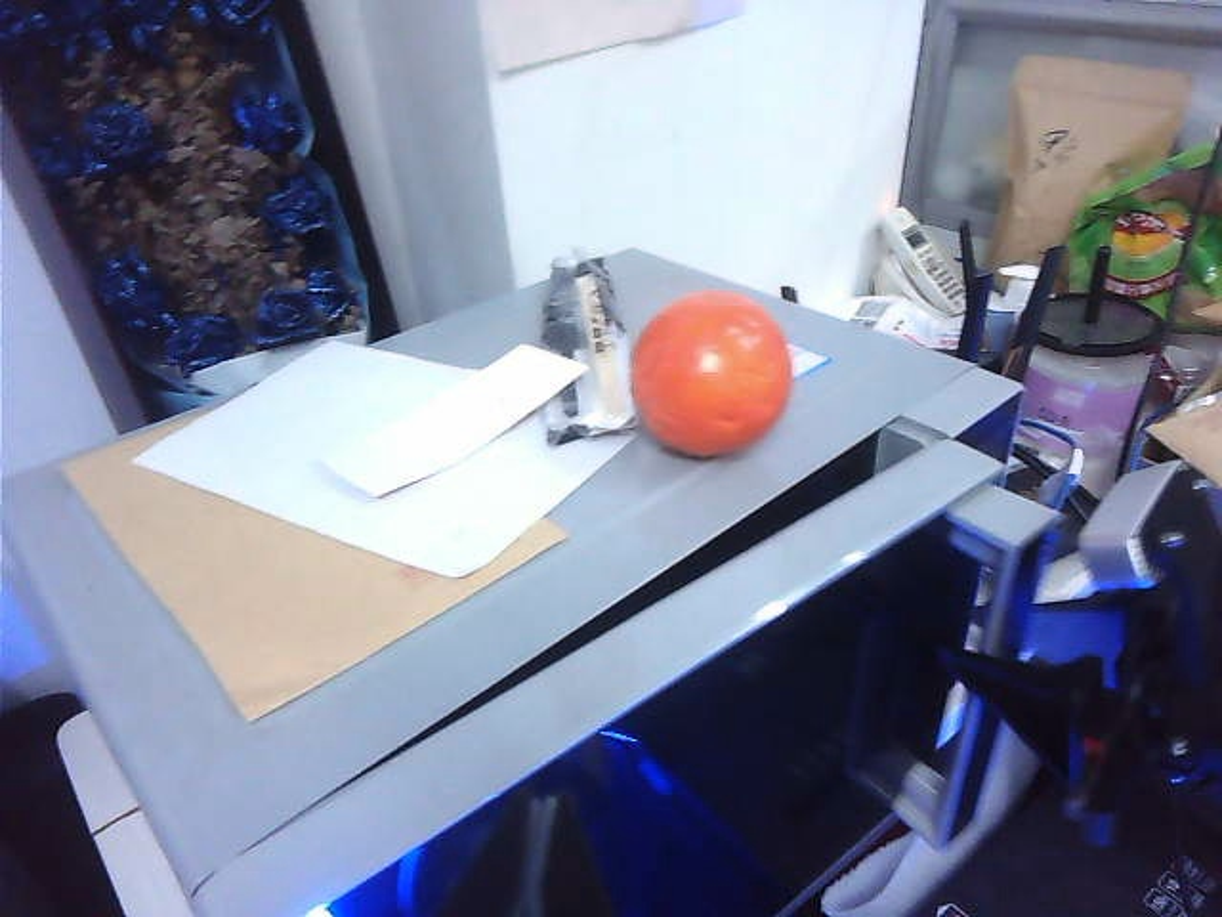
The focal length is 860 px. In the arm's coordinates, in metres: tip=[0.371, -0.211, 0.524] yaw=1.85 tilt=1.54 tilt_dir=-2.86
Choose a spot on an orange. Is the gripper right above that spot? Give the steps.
Orange: at (711, 373)
Going straight down, the gripper lands: below the image
Error right in the image: about 0.035 m
Error up in the image: about 0.281 m
Image right, in the arm's axes = (cos(yaw), sin(yaw)) = (cos(1.85), sin(1.85)) = (-0.276, 0.961)
Image up, in the arm's axes = (-sin(yaw), cos(yaw)) = (-0.961, -0.276)
Move = error right * image right + error up * image up = 0.035 * (-0.276, 0.961) + 0.281 * (-0.961, -0.276) = (-0.280, -0.044) m
Goal = tip + move = (0.371, -0.211) + (-0.280, -0.044) = (0.091, -0.255) m
Distance to move = sqrt((-0.280)^2 + (-0.044)^2) = 0.283 m
Lined up (within 0.02 m)? 0.283 >= 0.02, so no
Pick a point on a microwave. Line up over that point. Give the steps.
Microwave: at (384, 669)
Going straight down, the gripper lands: below the image
Error right in the image: about -0.095 m
Error up in the image: about 0.171 m
Image right, in the arm's axes = (cos(yaw), sin(yaw)) = (cos(1.85), sin(1.85)) = (-0.276, 0.961)
Image up, in the arm's axes = (-sin(yaw), cos(yaw)) = (-0.961, -0.276)
Move = error right * image right + error up * image up = -0.095 * (-0.276, 0.961) + 0.171 * (-0.961, -0.276) = (-0.138, -0.138) m
Goal = tip + move = (0.371, -0.211) + (-0.138, -0.138) = (0.233, -0.349) m
Distance to move = sqrt((-0.138)^2 + (-0.138)^2) = 0.195 m
Lined up to begin with (within 0.02 m)? 0.195 >= 0.02, so no
